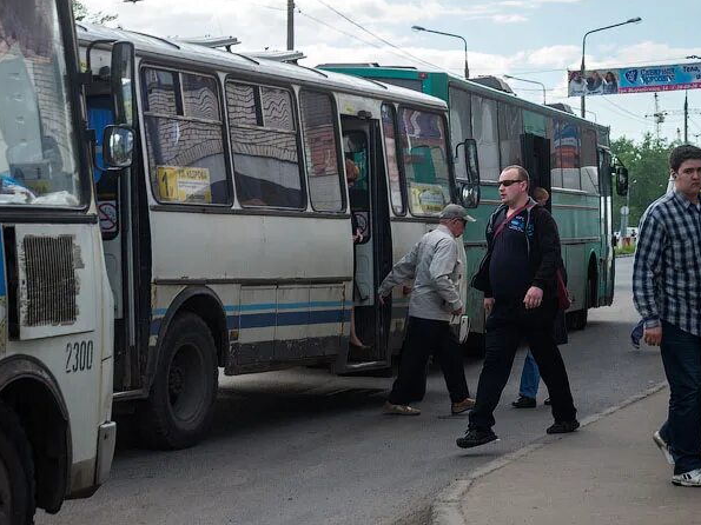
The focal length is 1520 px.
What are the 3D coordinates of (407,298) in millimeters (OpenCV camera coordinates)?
(557, 354, 14997)

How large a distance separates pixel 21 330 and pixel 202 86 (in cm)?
599

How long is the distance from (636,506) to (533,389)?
586 centimetres

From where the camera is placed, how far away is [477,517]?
7875 millimetres

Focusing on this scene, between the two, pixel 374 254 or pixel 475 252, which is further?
pixel 475 252

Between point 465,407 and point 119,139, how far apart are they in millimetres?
6716

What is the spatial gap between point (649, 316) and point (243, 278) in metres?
4.20

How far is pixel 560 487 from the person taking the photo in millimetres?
8845

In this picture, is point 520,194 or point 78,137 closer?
point 78,137

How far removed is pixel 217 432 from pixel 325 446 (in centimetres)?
119

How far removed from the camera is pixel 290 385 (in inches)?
639

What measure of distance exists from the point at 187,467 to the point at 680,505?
3.77 m

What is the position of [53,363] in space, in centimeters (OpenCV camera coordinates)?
(-124, 42, 632)

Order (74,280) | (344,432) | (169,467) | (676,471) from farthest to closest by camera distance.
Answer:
1. (344,432)
2. (169,467)
3. (676,471)
4. (74,280)

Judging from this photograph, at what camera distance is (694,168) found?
8882 mm

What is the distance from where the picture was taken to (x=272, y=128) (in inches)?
507

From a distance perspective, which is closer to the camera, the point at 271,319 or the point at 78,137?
the point at 78,137

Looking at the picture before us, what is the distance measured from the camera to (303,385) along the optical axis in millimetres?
16264

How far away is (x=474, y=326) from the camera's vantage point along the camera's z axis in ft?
62.0

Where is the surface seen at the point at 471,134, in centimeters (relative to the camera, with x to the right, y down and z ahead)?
(155, -164, 1947)

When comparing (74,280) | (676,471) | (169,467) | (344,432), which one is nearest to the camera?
(74,280)

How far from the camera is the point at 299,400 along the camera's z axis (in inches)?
585

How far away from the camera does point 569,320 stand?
25523mm
